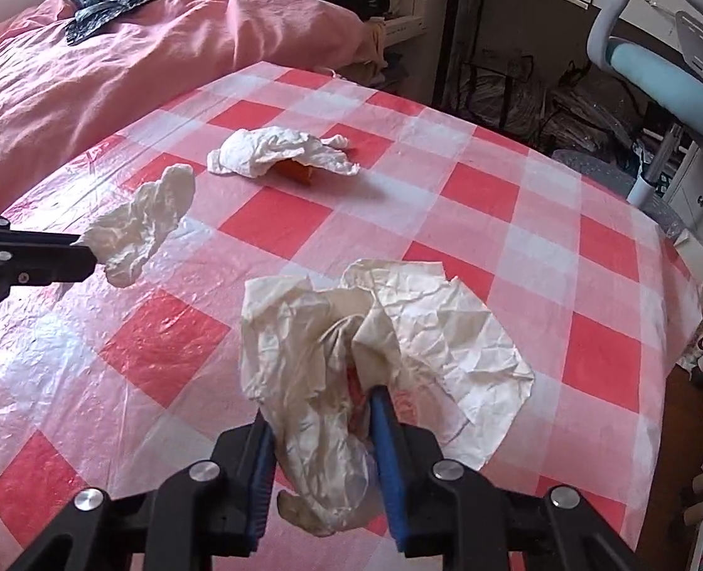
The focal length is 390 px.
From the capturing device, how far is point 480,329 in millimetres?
128

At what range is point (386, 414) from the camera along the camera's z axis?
0.327ft

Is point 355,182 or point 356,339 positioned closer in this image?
point 356,339

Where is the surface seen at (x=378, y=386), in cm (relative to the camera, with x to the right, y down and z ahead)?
(0.8, 3.0, 11.4)

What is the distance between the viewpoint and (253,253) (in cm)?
23.1

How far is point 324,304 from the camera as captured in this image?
125 millimetres

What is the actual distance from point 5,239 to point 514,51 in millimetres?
1679

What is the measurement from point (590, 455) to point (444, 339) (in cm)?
11.7

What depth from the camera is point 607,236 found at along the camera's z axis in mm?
266

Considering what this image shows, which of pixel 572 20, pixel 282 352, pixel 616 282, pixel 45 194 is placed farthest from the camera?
pixel 572 20

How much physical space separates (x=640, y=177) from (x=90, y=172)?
94.6 centimetres

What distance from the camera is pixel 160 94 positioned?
14.26 inches

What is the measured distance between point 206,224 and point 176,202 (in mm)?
80

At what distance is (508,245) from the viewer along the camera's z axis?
249 mm

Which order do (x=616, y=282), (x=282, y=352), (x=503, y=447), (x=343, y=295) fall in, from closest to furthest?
(x=282, y=352), (x=343, y=295), (x=503, y=447), (x=616, y=282)

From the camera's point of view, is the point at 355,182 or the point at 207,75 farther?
the point at 207,75

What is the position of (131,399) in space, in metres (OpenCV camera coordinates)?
(-0.109, 0.056, 0.163)

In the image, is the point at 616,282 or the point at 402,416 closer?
the point at 402,416

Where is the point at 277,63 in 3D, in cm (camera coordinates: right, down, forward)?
(-9.8, -31.0, 46.7)

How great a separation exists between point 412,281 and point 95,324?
0.18 metres

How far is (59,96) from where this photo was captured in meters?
0.30

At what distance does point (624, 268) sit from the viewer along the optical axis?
0.24 m

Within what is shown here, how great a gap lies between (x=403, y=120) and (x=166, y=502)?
1.186ft
